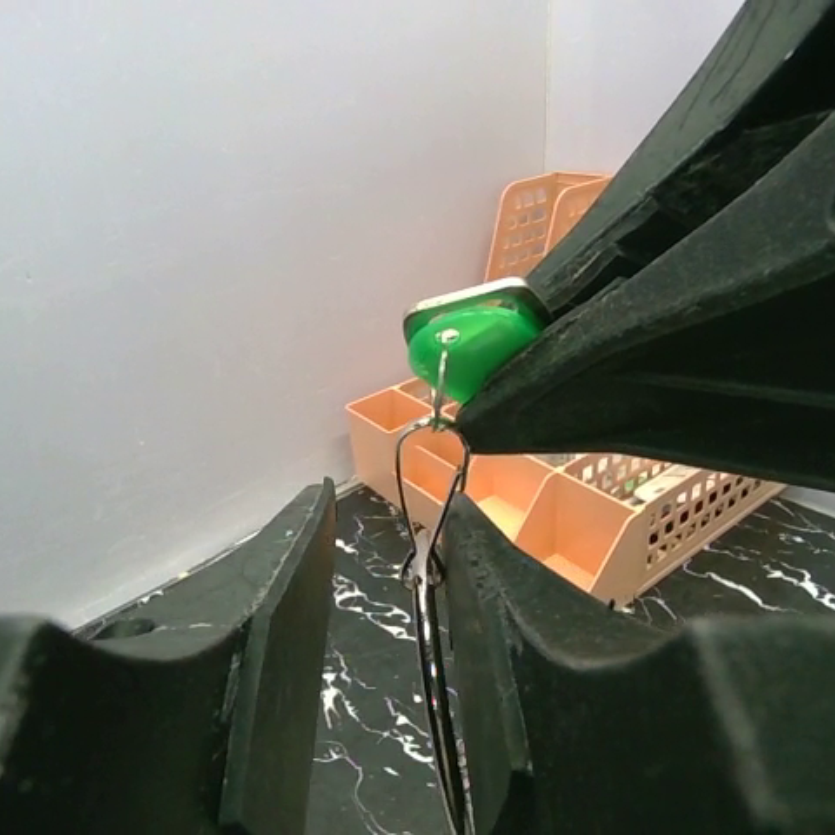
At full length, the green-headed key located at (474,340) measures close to 0.9 inches.
